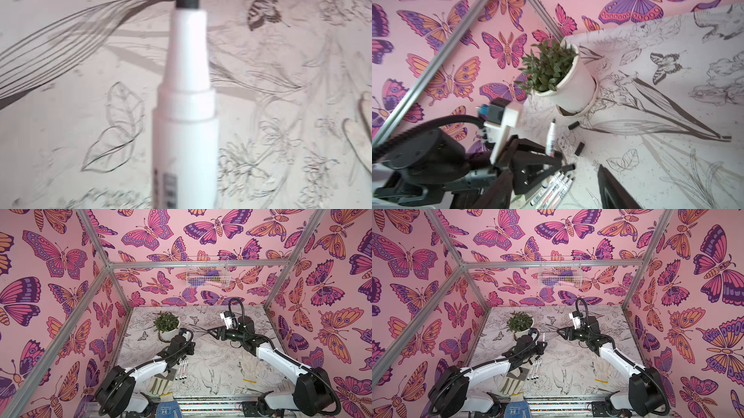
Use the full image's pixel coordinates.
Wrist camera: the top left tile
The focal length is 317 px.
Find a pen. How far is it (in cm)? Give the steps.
Position in the image: (183, 128)
Opposite edges: (152, 163), (218, 164)
Size in pixels = √((218 - 152)² + (164 - 163)²) = 66 px
Real size ≈ 1.3 cm
Distance = focal length × real size / size in pixels = 317 × 1.3 / 66 = 6.2 cm
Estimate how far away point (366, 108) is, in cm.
37.5
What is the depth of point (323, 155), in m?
0.320
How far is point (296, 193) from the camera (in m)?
0.285
